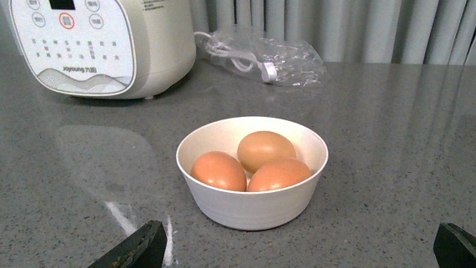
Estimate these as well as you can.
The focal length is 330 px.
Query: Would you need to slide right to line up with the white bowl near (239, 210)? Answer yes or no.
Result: No
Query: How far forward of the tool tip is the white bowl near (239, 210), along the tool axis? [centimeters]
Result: 10.3 cm
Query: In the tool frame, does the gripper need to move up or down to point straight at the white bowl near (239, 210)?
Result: Down
